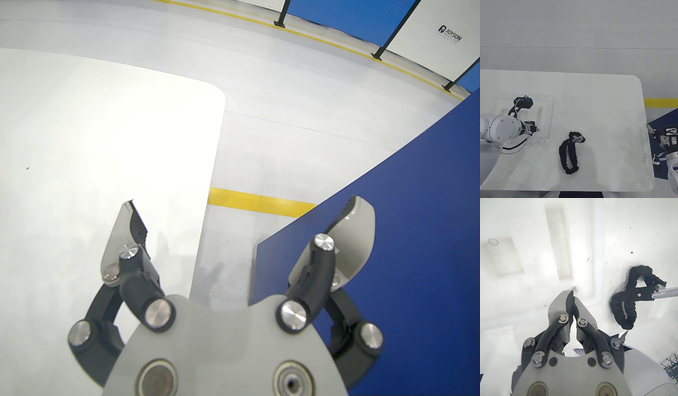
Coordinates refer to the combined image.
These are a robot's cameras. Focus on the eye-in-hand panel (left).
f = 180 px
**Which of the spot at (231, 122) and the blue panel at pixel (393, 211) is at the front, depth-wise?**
The blue panel at pixel (393, 211)

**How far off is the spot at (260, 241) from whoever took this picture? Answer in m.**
About 0.836 m

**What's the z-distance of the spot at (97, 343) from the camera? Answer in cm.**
About 6.1 cm

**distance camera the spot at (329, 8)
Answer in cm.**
About 194.9 cm

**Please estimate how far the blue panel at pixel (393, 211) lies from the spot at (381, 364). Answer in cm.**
About 16.2 cm

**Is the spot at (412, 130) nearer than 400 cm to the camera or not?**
Yes

